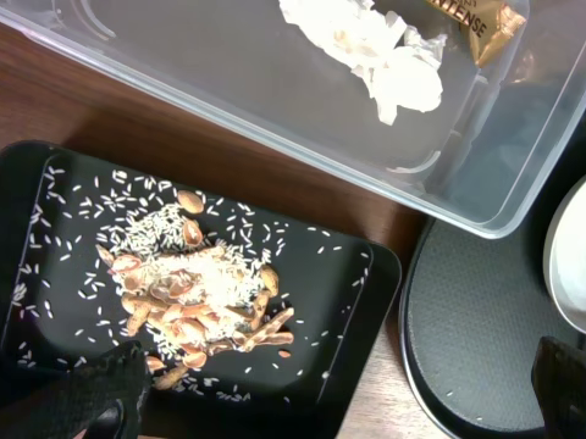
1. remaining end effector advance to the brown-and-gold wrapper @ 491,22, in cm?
24.4 cm
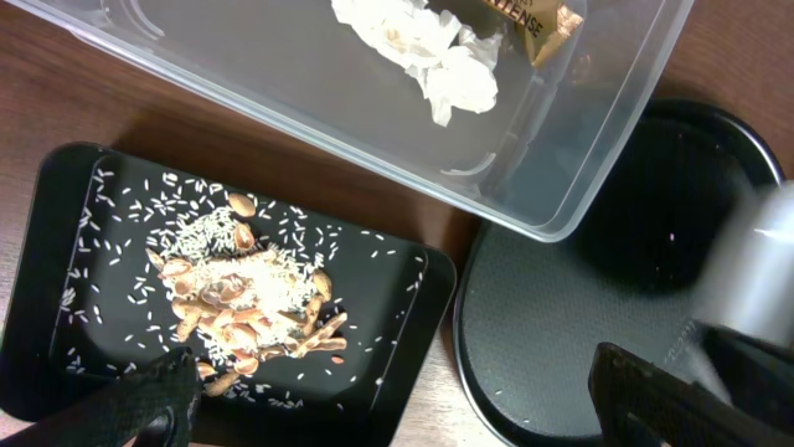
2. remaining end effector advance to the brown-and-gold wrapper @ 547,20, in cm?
24.4 cm
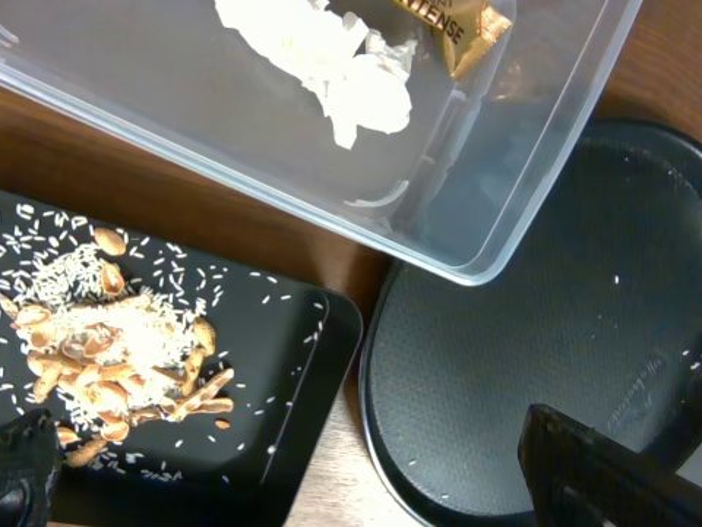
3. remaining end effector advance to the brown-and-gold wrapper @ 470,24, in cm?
24.4 cm
